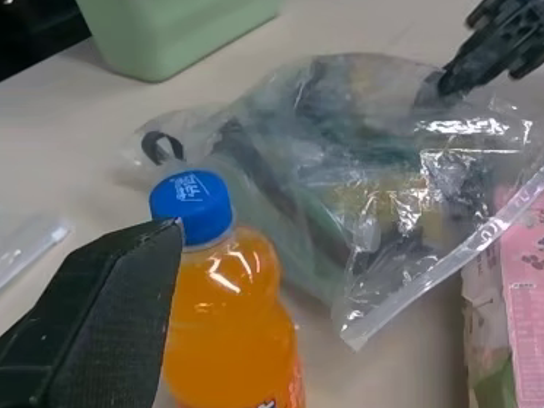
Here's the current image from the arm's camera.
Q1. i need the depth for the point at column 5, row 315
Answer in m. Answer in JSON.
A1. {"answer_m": 0.373}

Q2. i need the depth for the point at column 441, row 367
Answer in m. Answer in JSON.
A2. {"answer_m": 0.296}

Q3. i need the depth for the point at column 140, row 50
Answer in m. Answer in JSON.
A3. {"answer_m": 0.607}

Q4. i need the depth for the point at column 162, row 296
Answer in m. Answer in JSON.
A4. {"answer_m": 0.092}

